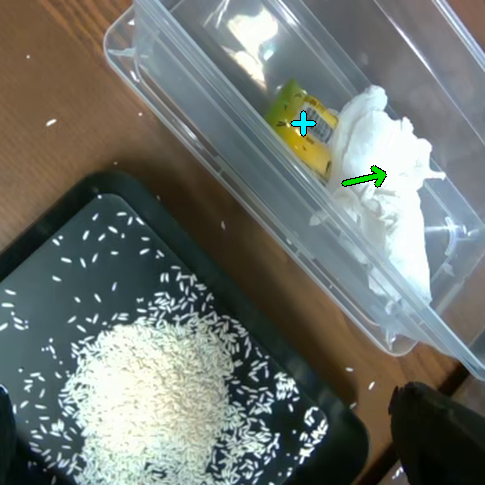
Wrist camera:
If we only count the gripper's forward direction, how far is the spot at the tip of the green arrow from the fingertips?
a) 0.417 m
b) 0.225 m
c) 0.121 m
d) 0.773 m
b
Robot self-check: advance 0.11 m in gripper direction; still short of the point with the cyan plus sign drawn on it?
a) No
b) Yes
b
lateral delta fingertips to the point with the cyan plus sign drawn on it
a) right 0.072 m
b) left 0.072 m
a
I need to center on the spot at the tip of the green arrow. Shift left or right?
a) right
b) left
a
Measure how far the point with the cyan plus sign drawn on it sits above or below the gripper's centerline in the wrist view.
up 0.014 m
